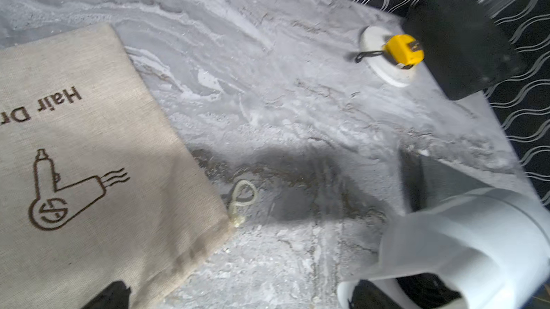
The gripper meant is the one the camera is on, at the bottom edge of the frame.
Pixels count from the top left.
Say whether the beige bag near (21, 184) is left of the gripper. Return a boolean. True
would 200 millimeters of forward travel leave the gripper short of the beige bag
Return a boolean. False
